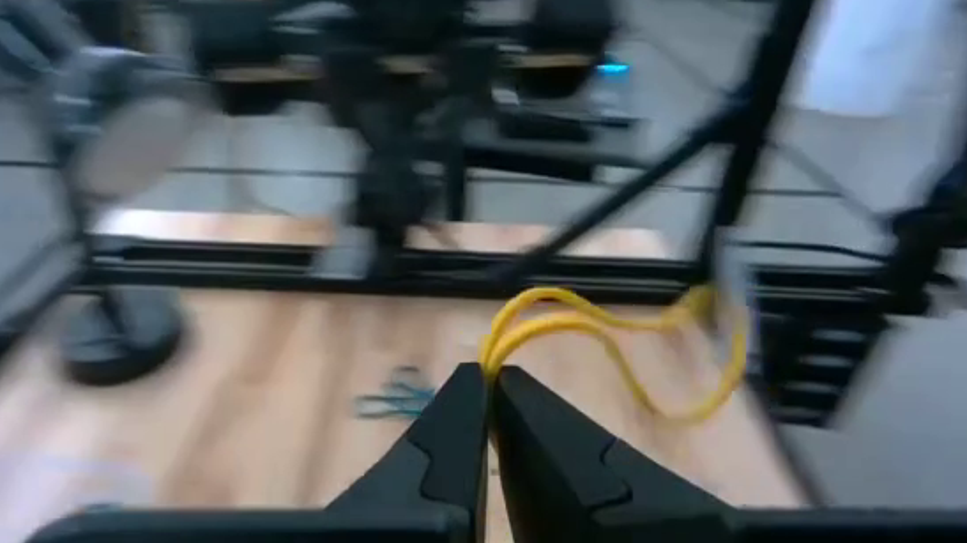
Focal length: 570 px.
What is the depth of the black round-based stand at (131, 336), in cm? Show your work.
Physical span ≈ 11.2 cm
Edges: (62, 336), (182, 336)
Apparent span = 182 − 62 = 120 px
Depth = focal length × physical span ÷ apparent span = 570 × 11.2 ÷ 120 = 53.2 cm
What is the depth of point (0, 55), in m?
0.413
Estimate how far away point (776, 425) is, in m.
0.513
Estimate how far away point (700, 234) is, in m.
0.619
